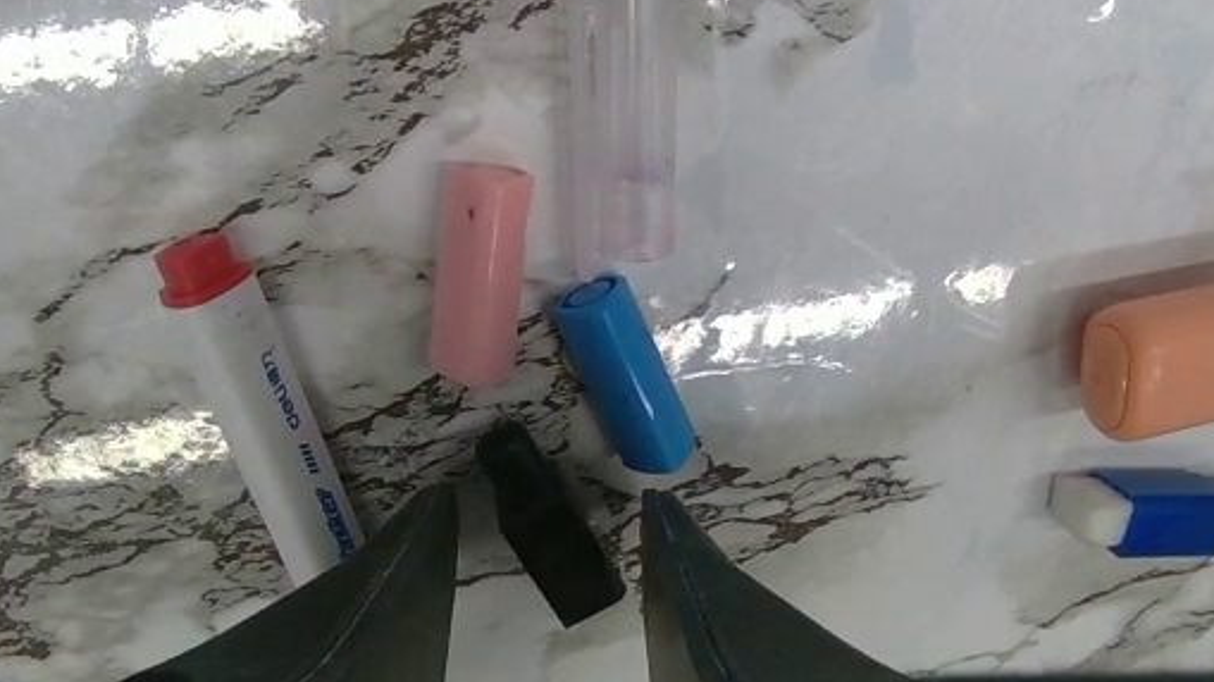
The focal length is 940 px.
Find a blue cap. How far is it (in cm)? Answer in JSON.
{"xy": [602, 327], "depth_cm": 13.5}
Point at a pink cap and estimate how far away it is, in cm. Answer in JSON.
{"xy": [485, 201], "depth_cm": 12.7}
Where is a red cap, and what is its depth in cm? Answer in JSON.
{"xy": [199, 268], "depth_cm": 12.3}
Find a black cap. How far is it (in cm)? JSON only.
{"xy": [561, 554], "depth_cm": 14.8}
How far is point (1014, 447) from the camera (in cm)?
16.9
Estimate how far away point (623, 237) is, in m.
0.135
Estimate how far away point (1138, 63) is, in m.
0.145
